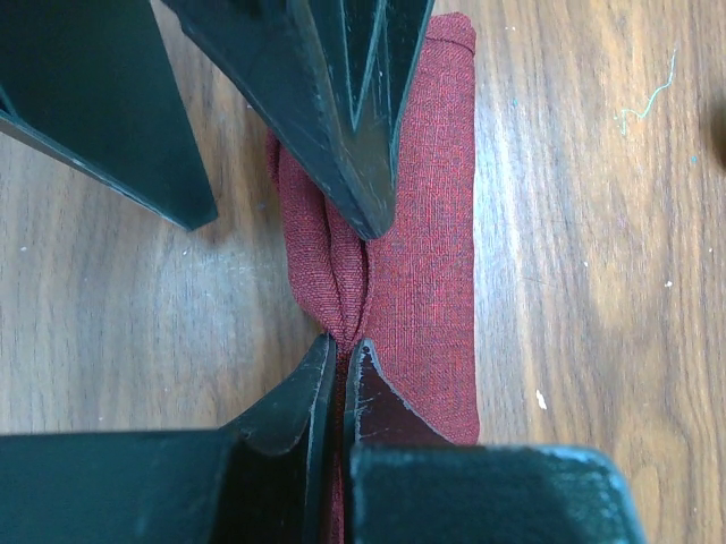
[request] Please report the left/right offset of the dark red soft cloth napkin at pixel <397, 289> from the gripper. [mm] Reply in plain English.
[reply] To be in line with the dark red soft cloth napkin at pixel <397, 289>, the fingertips should slide 17 millimetres to the right.
[request] Along the approach direction, how far must the gripper still advance to reach the dark red soft cloth napkin at pixel <397, 289>? [mm] Reply in plain English.
[reply] The fingertips would draw level with the dark red soft cloth napkin at pixel <397, 289> after a forward move of 16 millimetres.
